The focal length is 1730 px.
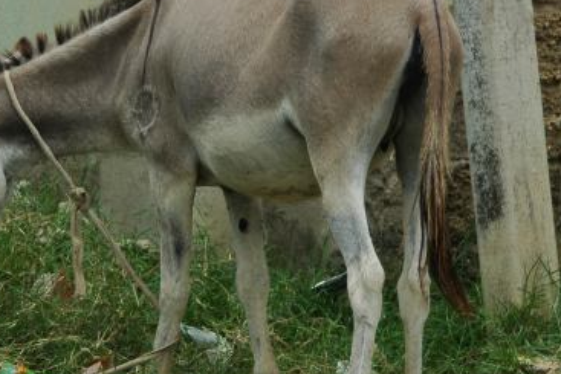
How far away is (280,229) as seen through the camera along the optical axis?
7925 millimetres

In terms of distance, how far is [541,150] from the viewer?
23.7 feet

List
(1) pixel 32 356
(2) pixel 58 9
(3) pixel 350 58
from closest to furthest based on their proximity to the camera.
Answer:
(3) pixel 350 58 → (1) pixel 32 356 → (2) pixel 58 9

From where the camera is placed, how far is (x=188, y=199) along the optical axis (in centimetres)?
628

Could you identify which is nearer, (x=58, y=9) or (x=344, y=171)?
(x=344, y=171)

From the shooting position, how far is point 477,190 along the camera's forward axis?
23.8 ft

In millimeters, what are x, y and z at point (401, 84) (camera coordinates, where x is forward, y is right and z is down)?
(5698, 395, -335)

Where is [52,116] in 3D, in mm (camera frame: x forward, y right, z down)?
(6680, -883, -273)

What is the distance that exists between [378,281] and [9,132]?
180 cm

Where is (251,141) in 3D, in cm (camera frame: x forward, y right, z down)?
(591, -10, -16)

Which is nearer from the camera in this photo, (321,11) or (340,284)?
(321,11)

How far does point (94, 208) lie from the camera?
27.5ft

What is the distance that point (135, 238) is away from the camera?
8.16m

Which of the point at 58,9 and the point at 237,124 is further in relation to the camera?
the point at 58,9

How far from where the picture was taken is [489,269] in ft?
23.6

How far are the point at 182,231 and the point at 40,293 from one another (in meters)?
1.03

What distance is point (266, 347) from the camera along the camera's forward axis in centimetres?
645

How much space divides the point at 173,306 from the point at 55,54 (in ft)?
3.64

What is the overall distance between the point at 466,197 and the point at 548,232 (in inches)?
22.8

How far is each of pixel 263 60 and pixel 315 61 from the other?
0.75 feet

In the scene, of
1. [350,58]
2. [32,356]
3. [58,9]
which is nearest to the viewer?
[350,58]

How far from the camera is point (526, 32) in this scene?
715 centimetres

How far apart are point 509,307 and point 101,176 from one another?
2.31 metres
